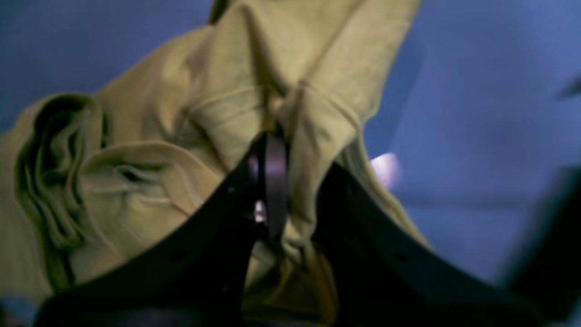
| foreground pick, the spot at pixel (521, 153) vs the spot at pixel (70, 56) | The spot at pixel (521, 153). |
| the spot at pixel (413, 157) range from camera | 135 millimeters. |
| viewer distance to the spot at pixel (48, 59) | 223 millimeters. |
